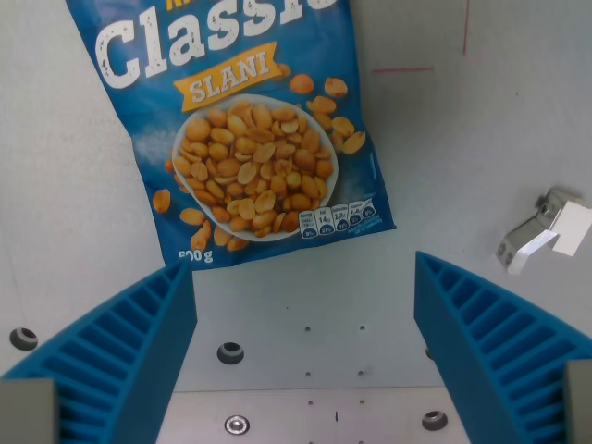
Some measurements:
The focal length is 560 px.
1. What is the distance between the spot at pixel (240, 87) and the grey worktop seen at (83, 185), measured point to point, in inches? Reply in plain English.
That's roughly 4.7 inches.
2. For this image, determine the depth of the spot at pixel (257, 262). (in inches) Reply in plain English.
Close to 13.9 inches.
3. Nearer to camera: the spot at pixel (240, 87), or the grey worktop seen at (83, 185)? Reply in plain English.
Closer: the spot at pixel (240, 87)
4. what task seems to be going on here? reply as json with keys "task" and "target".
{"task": "possibly reaching for or having just released an item on the table", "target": "blue bag of peanuts"}
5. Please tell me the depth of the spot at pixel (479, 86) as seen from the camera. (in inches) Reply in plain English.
The spot at pixel (479, 86) sits about 12.2 inches away.
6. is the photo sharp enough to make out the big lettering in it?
yes, the big lettering is easy to read, though the image is a little soft overall.
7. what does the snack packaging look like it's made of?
thin, flexible plastic or foil film
